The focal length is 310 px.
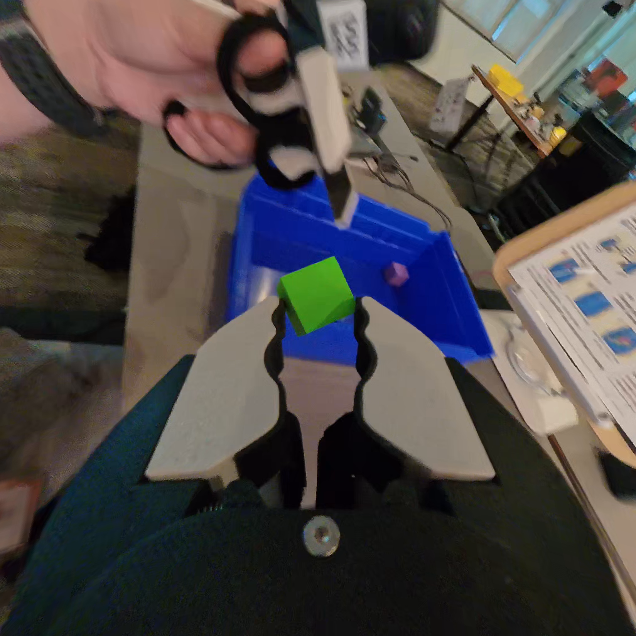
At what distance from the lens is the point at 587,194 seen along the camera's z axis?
165.4 centimetres

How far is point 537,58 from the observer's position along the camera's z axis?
4938mm

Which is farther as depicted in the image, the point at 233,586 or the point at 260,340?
the point at 260,340

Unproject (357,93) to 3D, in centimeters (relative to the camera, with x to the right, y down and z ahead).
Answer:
(12.7, -70.8, 98.8)

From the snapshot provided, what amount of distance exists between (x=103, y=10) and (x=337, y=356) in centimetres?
30.1

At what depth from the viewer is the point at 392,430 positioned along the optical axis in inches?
2.80

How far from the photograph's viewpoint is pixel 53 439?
0.331 meters

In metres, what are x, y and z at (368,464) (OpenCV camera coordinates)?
(0.012, 0.035, 0.073)

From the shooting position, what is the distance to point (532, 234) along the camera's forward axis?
0.470 metres

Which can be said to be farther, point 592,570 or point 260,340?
point 260,340

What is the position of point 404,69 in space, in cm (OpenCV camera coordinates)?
(123.6, -355.9, 447.3)

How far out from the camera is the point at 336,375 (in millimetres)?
368

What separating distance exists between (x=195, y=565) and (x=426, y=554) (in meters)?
0.035

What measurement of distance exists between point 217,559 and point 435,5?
28.9cm

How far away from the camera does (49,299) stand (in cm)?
94.5

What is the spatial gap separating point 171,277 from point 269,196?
0.510 ft

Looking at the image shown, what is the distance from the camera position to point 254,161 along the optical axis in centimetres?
22.1

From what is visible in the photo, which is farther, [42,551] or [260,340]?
[260,340]

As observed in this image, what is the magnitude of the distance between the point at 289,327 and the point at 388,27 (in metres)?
0.227

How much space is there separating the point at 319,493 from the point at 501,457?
0.261 m

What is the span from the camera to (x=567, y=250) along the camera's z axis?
44.3 centimetres
